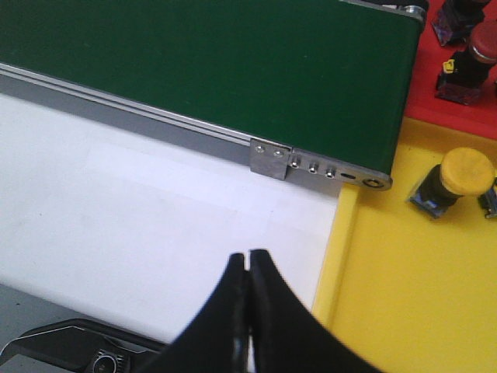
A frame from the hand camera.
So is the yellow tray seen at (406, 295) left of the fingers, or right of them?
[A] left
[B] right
B
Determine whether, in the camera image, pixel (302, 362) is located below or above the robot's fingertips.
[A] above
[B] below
B
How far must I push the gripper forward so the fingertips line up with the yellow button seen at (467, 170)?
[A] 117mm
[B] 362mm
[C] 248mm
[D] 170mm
D
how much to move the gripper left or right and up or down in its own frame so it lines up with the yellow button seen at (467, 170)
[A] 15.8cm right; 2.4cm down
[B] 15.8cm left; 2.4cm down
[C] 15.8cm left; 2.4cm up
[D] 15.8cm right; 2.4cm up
A
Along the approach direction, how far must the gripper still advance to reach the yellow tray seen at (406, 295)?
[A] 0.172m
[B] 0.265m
A
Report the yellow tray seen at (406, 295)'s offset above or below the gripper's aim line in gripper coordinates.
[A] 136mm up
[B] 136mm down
B
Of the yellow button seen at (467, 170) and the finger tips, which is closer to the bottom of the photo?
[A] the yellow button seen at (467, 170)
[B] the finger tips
B
